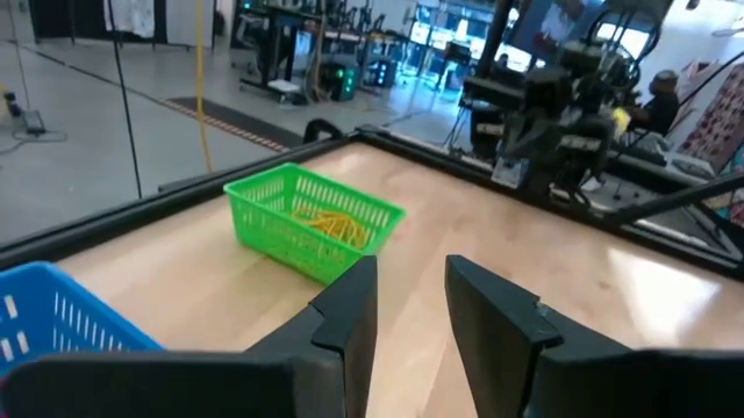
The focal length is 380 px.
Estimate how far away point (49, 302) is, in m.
0.215
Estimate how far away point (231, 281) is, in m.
0.324
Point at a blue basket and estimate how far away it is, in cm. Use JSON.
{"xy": [58, 319], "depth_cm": 21.6}
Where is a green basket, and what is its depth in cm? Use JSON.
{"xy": [285, 189], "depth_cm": 43.6}
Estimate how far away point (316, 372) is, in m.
0.041
